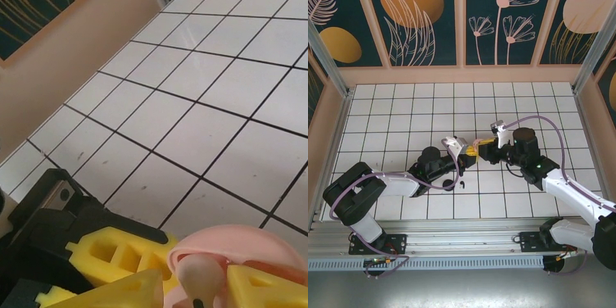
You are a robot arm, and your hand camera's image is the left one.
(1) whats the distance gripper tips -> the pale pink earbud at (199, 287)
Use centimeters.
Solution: 0.3 centimeters
